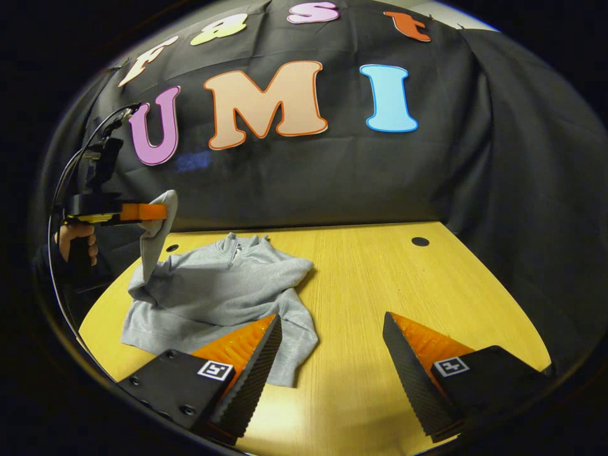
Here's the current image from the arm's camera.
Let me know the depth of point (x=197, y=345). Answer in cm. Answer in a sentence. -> The depth at point (x=197, y=345) is 26.9 cm.
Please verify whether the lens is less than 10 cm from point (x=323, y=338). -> no
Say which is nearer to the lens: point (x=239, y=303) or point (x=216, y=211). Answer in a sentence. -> In this photo, of point (x=239, y=303) and point (x=216, y=211), the one closer to the camera is point (x=239, y=303).
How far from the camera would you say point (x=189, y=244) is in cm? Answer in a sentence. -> The distance between the lens and point (x=189, y=244) is 67.7 cm.
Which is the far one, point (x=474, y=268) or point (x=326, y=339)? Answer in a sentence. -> Of point (x=474, y=268) and point (x=326, y=339), the one farther from the camera is point (x=474, y=268).
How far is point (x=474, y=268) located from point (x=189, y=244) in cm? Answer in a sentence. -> Point (x=474, y=268) and point (x=189, y=244) are 90.5 cm apart.
